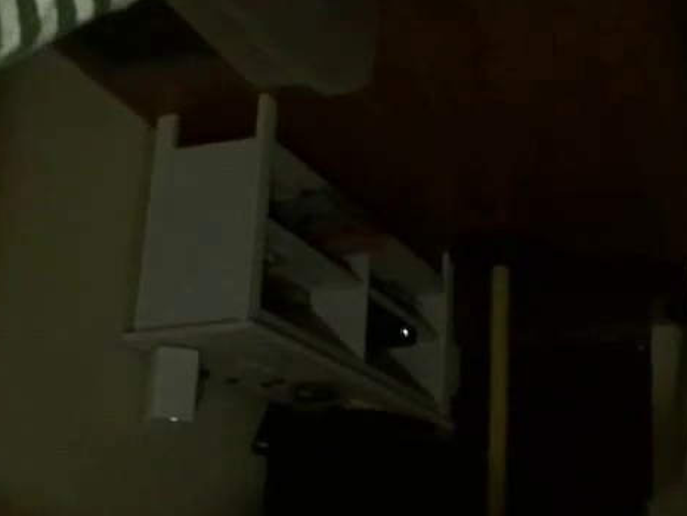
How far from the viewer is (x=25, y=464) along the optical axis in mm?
2417

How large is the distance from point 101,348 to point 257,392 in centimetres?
56.5

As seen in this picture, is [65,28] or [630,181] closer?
[65,28]

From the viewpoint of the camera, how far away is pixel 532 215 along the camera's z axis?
3.23 meters

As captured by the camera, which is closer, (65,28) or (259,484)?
(65,28)

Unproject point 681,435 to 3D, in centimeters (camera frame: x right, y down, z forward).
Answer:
(119.0, 62.6, 368.5)

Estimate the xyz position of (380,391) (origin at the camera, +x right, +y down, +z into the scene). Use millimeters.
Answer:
(105, 376, 3094)

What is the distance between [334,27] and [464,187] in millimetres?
1813

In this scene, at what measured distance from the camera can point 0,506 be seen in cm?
233.7

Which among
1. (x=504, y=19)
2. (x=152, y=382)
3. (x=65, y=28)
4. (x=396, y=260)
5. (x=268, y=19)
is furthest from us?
(x=396, y=260)

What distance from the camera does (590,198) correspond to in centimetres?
306.2

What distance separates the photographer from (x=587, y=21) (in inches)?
86.99

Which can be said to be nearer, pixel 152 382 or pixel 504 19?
pixel 504 19

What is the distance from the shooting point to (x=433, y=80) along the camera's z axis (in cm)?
253.6

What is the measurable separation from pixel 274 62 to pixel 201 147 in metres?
1.61

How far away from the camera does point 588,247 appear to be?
3.42m

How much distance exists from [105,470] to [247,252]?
1.946 feet

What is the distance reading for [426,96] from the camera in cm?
261.9

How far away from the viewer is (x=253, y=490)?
311.8 cm

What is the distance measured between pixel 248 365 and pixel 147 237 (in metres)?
0.40

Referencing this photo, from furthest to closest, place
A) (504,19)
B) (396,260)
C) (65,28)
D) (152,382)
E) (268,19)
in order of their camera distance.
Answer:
1. (396,260)
2. (152,382)
3. (504,19)
4. (268,19)
5. (65,28)

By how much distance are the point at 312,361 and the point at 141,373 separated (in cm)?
40.8

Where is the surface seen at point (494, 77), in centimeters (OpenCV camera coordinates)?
(34.1, -40.7, 247.6)
